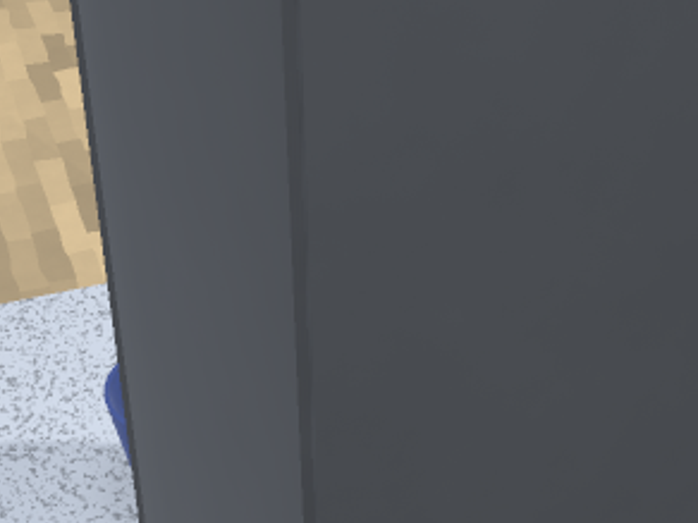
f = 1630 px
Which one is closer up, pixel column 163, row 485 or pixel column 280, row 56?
Pixel column 163, row 485 and pixel column 280, row 56 differ in depth, and the closer of them is pixel column 280, row 56.

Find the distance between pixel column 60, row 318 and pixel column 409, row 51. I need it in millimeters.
Taking depth into account, pixel column 60, row 318 and pixel column 409, row 51 are 770 mm apart.

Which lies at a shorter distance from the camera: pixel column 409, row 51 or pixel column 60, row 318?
Pixel column 409, row 51 and pixel column 60, row 318 differ in depth, and the closer of them is pixel column 409, row 51.

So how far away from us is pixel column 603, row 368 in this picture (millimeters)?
The camera is separated from pixel column 603, row 368 by 540 mm.

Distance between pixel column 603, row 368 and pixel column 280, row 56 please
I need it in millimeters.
The actual distance between pixel column 603, row 368 and pixel column 280, row 56 is close to 176 mm.

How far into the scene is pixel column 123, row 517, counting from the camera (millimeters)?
Measured from the camera, pixel column 123, row 517 is 1015 mm away.

